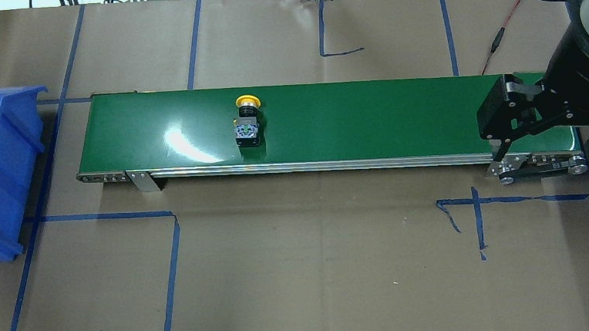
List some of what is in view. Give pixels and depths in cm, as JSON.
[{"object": "red black power wire", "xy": [497, 40], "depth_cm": 100.3}]
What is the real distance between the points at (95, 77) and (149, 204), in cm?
30.8
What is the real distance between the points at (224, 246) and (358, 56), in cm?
43.7
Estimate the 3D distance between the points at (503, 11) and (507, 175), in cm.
37.6
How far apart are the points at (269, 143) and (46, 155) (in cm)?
41.0
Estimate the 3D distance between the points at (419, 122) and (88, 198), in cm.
56.8
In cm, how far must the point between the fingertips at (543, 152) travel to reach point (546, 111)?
8.9
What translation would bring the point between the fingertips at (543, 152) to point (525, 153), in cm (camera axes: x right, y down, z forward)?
10.1, -3.3, 30.2
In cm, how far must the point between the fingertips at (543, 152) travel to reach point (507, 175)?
34.0
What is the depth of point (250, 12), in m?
1.072
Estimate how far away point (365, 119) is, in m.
0.871
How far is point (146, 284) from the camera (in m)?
0.849
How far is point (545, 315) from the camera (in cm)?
79.6
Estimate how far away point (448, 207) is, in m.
0.869
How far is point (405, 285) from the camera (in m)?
0.827
